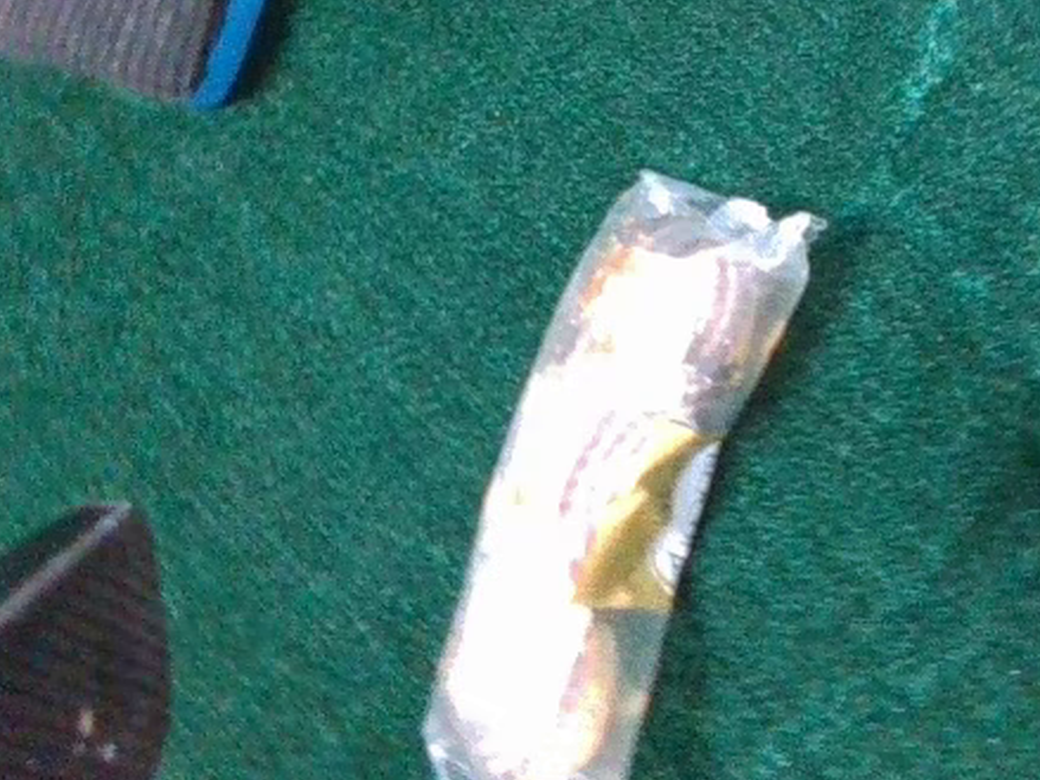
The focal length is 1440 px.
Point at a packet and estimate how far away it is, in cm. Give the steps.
Position in the image: (624, 510)
Opposite edges: (497, 459), (696, 530)
Size in the image = sqrt((696 - 497)**2 + (530 - 459)**2) = 211 px
Physical size ~ 4.3 cm
Depth = focal length * physical size / size in the image = 1440 * 4.3 / 211 = 29.3 cm
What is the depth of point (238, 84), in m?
0.321
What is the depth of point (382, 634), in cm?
30.7
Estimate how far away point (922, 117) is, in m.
0.305
